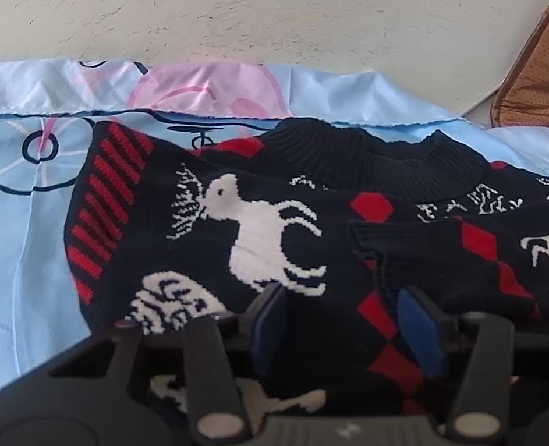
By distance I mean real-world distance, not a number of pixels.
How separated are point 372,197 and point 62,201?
0.525 ft

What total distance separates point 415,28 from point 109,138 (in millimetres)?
276

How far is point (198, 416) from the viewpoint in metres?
0.066

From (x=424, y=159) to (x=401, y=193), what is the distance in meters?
0.058

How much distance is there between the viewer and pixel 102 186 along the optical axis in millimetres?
181

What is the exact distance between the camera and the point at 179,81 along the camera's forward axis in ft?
0.981

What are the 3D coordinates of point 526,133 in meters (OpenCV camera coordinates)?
(0.244, -0.086, 0.365)

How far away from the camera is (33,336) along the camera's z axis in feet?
0.467

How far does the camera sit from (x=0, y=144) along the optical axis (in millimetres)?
214

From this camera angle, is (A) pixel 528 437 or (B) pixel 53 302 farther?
(B) pixel 53 302

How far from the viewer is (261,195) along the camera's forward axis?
0.211m

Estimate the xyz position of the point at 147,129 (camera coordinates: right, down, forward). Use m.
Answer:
(-0.082, -0.057, 0.263)

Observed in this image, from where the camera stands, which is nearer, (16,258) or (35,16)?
(16,258)

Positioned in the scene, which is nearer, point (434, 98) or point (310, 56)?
point (310, 56)

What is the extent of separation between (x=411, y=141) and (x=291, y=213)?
16.6 cm

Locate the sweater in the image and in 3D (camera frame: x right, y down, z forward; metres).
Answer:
(280, 226), at (0.003, 0.002, 0.199)

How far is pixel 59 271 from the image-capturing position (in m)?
0.168

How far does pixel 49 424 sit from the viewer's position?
0.060 m
